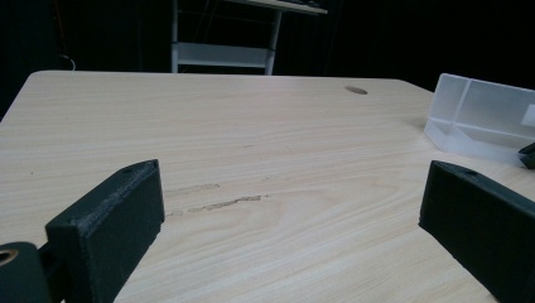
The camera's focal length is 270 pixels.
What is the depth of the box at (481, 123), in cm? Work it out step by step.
Real size: about 10.6 cm
Edges: (475, 156), (490, 82)
Apparent size = sqrt((490 - 475)^2 + (156 - 82)^2) = 76 px
Distance = focal length * real size / apparent size = 270 * 10.6 / 76 = 37.7 cm
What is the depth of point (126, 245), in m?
0.07
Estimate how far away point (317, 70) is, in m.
1.78
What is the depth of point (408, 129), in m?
0.44
